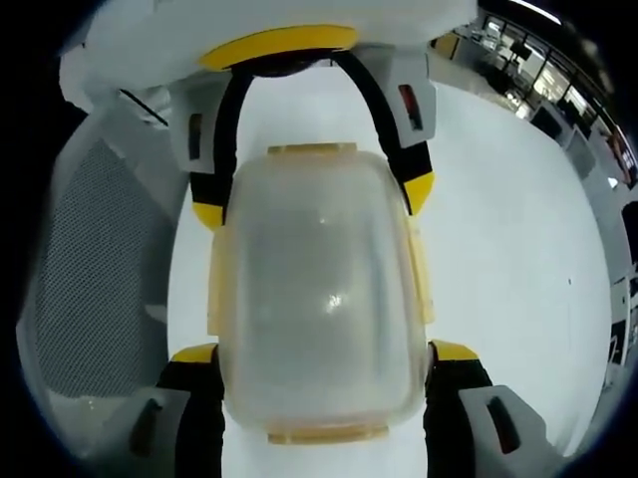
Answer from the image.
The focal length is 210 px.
Using depth, how far is the spot at pixel (374,179) from the spot at pixel (298,402) (millimeters)? Roughly is fine.
Answer:
155 mm
80 mm — is the spot at pixel (483,336) closer than that to the camera? Write 1 for yes and 0 for no.
Answer:
0
the depth at the spot at pixel (374,179) (millimeters)? Roughly is fine.
Answer:
146 mm
If I'm looking through this camera, how far away is the spot at pixel (309,402) (millimeters)? Roughly is fine.
Answer:
96 mm
How far is the spot at pixel (151,233) from me, looking through this camera (millimeters)? Roughly is fine.
Answer:
175 mm
How far is the spot at pixel (151,233) located from the spot at pixel (311,386) (millimeters)? Roughly is fine.
Answer:
218 mm
What's the depth to the spot at pixel (459,205) (millimeters)? Roughly is fine.
Answer:
208 mm
How far away does the spot at pixel (311,386) sit from the point where this was shot (millimeters)? Roughly is fine.
Answer:
102 mm
